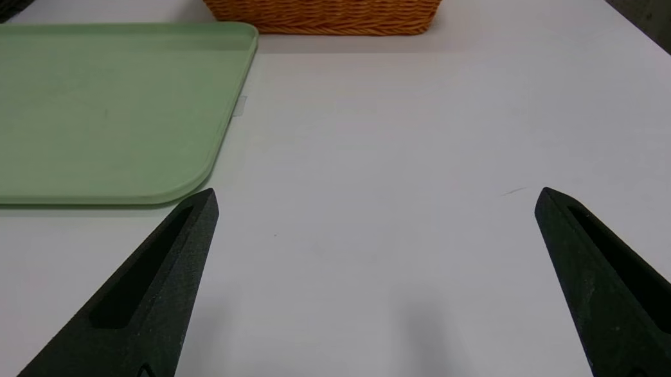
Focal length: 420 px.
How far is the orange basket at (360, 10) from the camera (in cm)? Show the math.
True size ~ 22.6 cm
Opposite edges: (211, 10), (436, 10)
Size in the image = 436 - 211 = 225 px
Distance from the camera = focal length * true size / size in the image = 420 * 22.6 / 225 = 42.2 cm
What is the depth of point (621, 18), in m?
0.457
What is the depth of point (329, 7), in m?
0.409
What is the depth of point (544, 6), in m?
0.485
